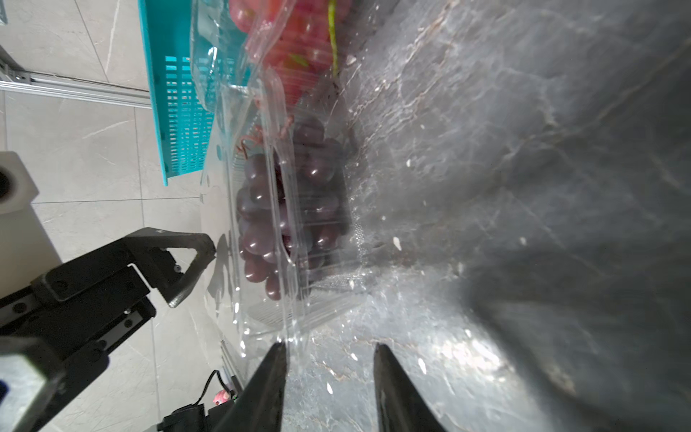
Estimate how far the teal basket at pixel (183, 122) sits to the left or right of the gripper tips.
left by 18.7 centimeters
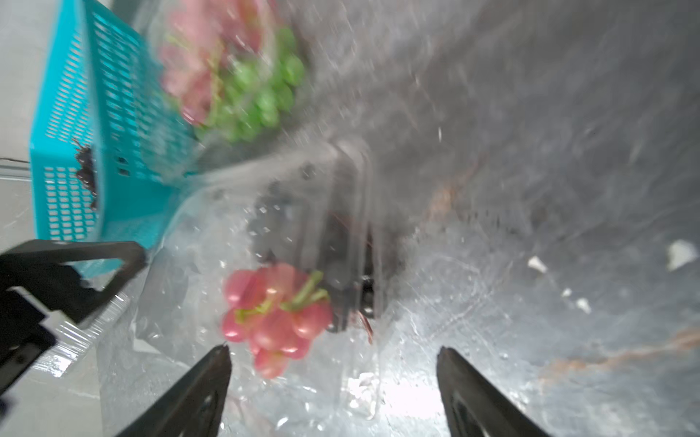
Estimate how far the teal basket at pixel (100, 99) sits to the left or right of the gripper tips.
left by 20.7 centimeters
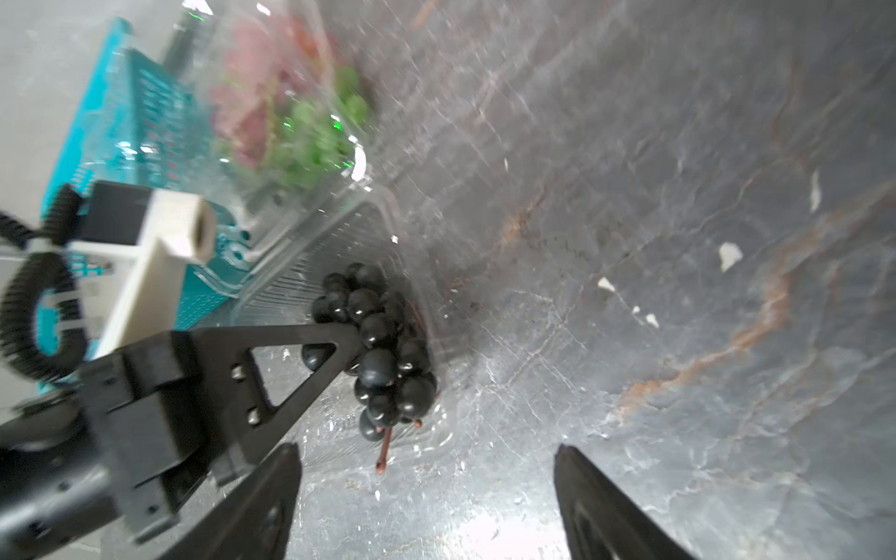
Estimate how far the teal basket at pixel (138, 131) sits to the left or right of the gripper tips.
left by 23.5 centimeters
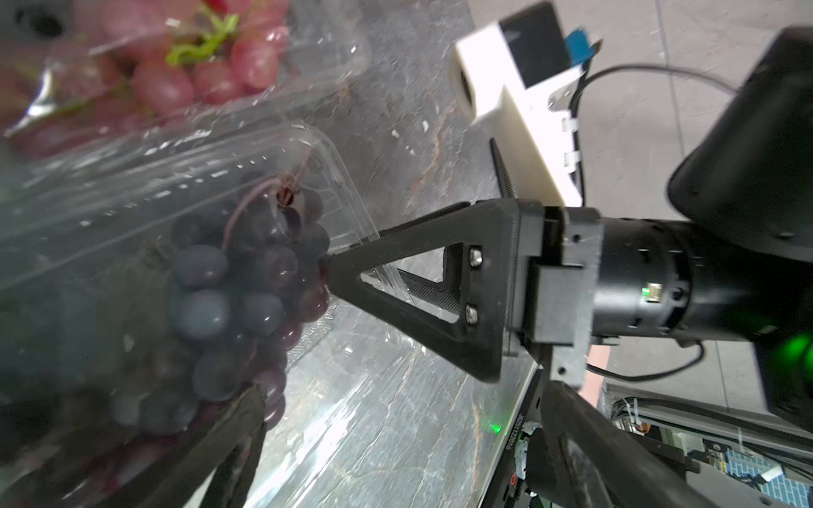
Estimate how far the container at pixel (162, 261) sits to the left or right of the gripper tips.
left by 11.9 centimeters
